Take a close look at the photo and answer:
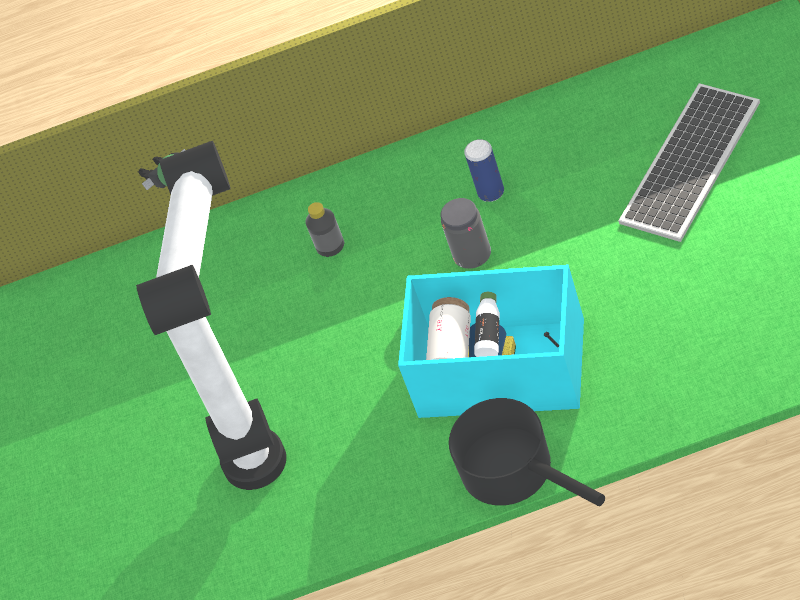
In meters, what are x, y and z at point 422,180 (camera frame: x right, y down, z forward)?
(0.044, -0.235, 5.211)

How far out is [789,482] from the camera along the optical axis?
544.1 centimetres

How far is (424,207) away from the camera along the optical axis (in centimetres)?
517.0

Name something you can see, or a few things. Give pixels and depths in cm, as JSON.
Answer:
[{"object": "bottle", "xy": [487, 326], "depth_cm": 478.2}]

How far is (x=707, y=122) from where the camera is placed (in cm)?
511.6

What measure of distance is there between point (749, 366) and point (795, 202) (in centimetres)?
37.7

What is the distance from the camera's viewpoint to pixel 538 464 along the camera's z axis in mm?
4640

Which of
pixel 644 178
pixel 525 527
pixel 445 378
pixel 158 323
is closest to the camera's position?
pixel 158 323

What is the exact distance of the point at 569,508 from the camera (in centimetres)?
552.1

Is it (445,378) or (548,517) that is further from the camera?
(548,517)

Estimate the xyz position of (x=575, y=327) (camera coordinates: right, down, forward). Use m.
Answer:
(0.319, 0.050, 4.824)

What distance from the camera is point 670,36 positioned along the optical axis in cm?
527.2

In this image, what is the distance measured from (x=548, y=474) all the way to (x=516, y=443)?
18.4 centimetres

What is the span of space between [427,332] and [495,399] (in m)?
0.271

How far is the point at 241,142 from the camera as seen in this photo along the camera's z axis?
5.168 m

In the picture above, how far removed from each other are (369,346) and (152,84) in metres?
1.722

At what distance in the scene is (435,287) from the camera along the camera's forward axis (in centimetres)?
486.8

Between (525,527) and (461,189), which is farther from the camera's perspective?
(525,527)
